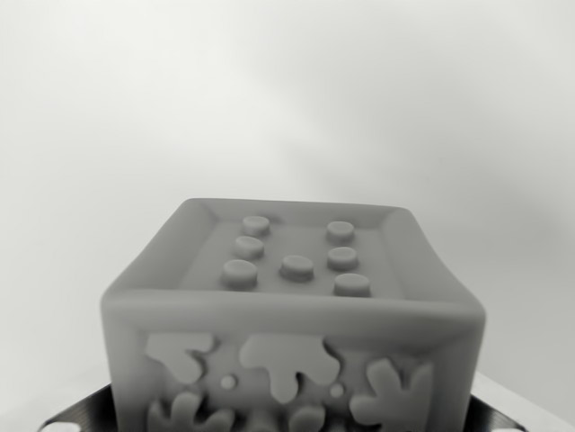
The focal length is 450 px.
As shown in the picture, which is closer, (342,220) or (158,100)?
(342,220)

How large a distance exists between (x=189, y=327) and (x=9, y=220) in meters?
0.213

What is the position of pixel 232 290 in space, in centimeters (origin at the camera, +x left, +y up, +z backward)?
(1.0, -1.2, -7.3)

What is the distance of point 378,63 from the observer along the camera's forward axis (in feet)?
0.713

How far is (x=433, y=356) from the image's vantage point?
0.070m

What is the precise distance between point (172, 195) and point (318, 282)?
172 mm

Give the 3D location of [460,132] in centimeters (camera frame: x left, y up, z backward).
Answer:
(-8.2, 4.2, -22.7)

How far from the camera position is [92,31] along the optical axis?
212 mm

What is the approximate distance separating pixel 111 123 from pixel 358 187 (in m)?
0.126

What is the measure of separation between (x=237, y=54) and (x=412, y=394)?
0.183 metres

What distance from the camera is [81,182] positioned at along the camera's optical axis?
23.1 cm

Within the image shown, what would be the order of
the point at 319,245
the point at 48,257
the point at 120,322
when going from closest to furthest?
the point at 120,322 → the point at 319,245 → the point at 48,257

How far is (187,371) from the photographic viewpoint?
0.232 ft

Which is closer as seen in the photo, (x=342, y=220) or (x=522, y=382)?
(x=342, y=220)

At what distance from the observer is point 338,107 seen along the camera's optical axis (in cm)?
22.3

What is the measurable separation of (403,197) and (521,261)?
0.074m

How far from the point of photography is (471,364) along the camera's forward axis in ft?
0.237

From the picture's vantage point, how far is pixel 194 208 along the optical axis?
0.100 m

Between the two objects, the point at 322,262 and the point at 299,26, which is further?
the point at 299,26

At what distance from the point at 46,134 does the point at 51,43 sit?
4.3cm

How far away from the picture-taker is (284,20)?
212 millimetres

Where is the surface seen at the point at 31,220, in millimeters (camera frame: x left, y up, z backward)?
(136, -2, -237)

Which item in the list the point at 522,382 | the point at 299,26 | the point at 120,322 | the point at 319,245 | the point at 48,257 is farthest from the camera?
the point at 522,382
